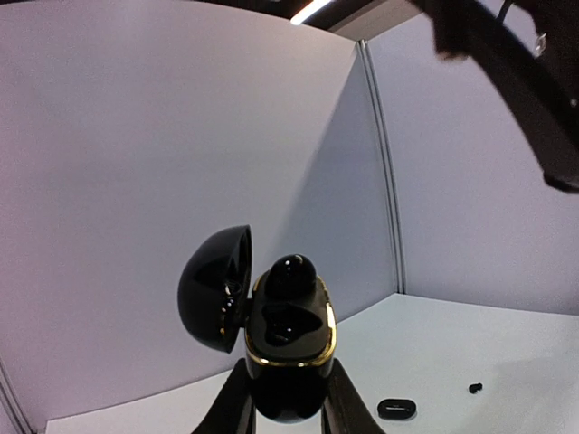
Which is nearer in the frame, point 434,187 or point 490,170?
point 490,170

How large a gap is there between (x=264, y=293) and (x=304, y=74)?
0.876 metres

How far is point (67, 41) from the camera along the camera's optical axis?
1.565 ft

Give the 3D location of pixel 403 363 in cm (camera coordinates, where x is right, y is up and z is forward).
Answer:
(25.2, -32.6, 58.4)

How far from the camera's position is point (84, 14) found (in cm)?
49.1

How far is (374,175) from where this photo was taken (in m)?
1.007

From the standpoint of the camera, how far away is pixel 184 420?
0.476 meters

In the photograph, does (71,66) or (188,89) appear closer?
(71,66)

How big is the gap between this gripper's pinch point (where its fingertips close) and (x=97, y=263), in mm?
578

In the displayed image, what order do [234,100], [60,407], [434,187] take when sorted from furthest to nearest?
[434,187], [234,100], [60,407]

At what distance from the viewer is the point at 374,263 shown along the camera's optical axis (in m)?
0.984

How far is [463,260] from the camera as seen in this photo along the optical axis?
847mm

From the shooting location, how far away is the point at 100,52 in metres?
0.524

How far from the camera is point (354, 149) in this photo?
0.951 meters

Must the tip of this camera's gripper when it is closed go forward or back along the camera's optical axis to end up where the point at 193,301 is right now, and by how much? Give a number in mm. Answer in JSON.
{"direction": "back", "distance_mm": 21}

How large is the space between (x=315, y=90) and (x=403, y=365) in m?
0.766

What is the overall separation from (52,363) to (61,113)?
509 millimetres

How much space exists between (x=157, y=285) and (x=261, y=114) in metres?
0.481

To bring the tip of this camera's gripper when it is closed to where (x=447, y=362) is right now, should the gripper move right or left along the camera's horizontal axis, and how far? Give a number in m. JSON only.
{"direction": "right", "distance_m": 0.339}

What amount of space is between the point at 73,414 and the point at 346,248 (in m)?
0.850

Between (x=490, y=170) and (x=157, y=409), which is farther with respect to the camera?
(x=490, y=170)

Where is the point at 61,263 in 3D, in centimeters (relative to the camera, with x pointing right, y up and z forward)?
(-43.7, -9.9, 48.6)

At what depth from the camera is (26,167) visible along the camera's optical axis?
17.62 inches

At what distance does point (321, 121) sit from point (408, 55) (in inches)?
15.56

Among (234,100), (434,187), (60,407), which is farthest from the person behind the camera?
(434,187)

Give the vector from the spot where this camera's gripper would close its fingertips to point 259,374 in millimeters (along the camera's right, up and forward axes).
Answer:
(-7, 15, -27)

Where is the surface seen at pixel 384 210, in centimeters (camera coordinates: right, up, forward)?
(33.4, 0.8, 102.7)
